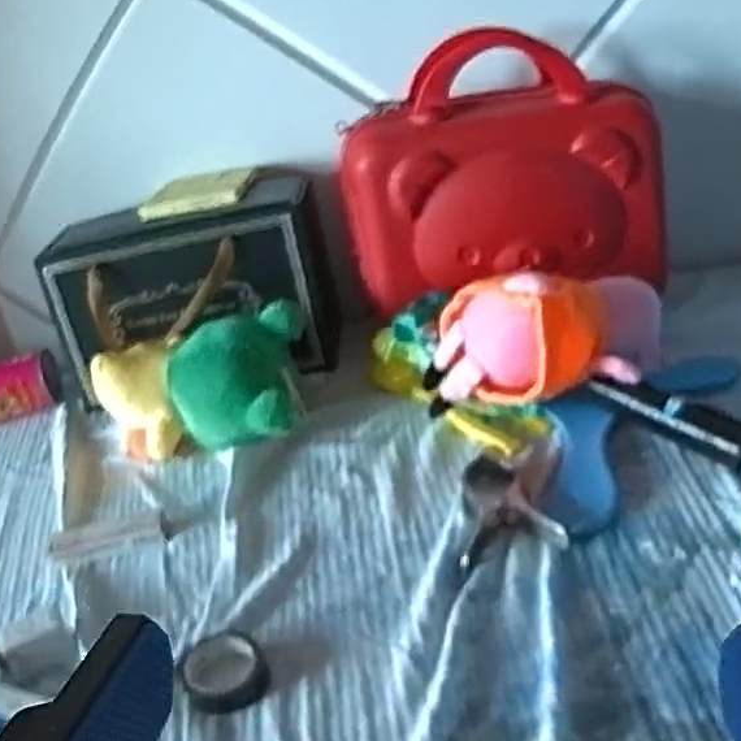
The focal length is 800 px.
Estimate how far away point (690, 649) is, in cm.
43.2
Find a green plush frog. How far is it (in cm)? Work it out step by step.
Pixel: (229, 376)
Endpoints: (168, 396), (293, 364)
Size in the image = √((293 - 168)² + (396 - 364)²) = 129 px
True size ≈ 10.9 cm
Distance = focal length · true size / size in the image = 800 · 10.9 / 129 = 67.6 cm
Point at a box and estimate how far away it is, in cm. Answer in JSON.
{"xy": [150, 264], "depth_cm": 69.9}
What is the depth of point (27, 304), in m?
0.843
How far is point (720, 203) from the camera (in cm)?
85.1
